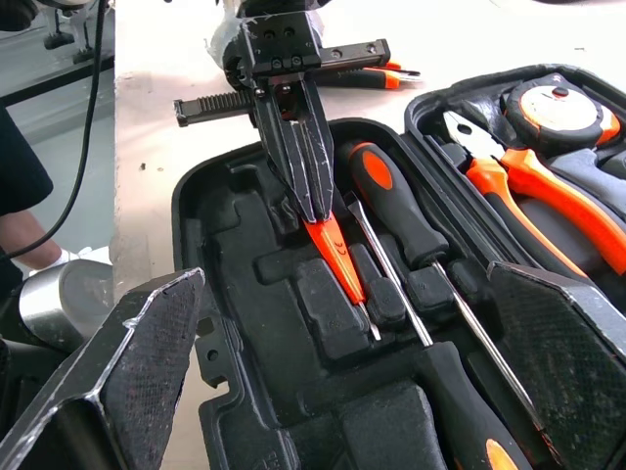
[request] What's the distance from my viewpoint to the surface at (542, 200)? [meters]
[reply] 0.193 m
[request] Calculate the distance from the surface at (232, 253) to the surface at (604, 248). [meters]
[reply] 0.178 m
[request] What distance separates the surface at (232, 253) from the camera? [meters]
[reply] 0.206 m
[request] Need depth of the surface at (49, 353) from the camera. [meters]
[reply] 0.290 m
